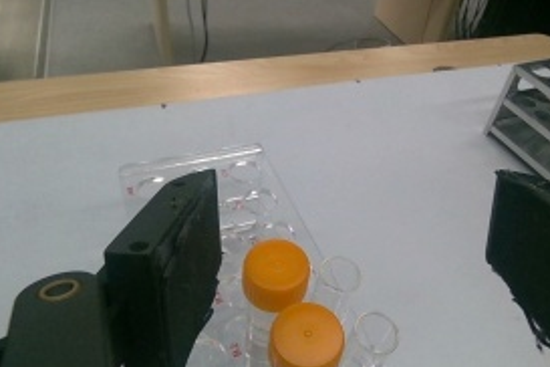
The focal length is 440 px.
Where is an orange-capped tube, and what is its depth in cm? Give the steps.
Position in the image: (277, 275)
Edges: (242, 275), (309, 275)
Apparent size = 309 - 242 = 67 px
True size: about 2.0 cm
Depth = focal length * true size / apparent size = 440 * 2.0 / 67 = 13.1 cm
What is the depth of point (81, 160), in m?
0.330
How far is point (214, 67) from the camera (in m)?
0.486
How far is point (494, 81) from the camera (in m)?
0.495
